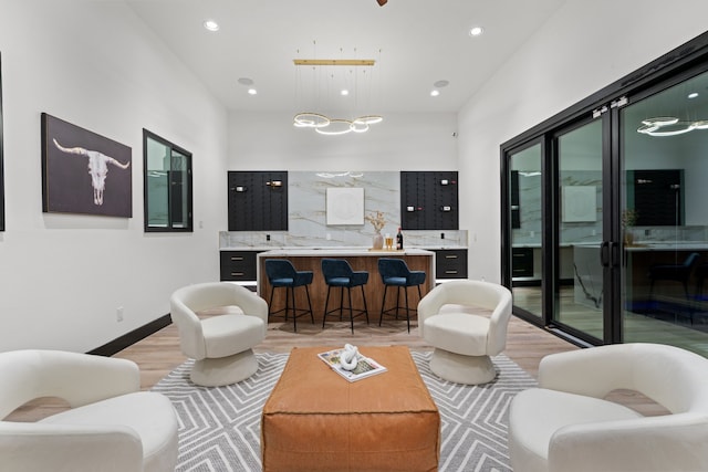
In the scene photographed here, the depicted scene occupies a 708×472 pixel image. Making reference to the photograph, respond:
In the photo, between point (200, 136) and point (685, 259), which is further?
point (200, 136)

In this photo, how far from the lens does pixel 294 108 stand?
6645 millimetres

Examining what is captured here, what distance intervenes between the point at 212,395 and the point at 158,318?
7.00 feet

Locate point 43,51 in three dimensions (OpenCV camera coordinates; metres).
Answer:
(-2.48, -1.48, 2.61)

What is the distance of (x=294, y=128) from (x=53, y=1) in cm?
437

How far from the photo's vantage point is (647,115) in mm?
2795

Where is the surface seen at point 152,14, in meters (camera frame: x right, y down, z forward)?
(-2.33, -2.55, 3.76)

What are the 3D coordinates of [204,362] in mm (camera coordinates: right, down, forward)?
(-1263, 1063, 2750)

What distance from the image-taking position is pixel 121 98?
11.6ft

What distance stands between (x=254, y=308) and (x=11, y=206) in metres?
1.92

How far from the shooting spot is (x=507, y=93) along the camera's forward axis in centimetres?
481

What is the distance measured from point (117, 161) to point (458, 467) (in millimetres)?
4025

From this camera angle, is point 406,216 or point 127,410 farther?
point 406,216

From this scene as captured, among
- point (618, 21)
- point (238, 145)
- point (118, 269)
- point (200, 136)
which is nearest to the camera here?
point (618, 21)

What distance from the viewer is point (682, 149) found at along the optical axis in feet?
8.52

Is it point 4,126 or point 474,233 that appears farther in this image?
point 474,233

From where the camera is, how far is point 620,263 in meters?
3.01

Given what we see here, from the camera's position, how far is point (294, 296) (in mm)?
4574

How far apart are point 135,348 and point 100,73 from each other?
283 cm

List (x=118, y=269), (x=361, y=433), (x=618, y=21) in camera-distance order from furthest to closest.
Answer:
(x=118, y=269), (x=618, y=21), (x=361, y=433)

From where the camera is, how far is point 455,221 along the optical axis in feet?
22.9

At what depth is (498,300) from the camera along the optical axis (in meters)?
2.91

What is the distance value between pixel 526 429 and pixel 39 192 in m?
3.60
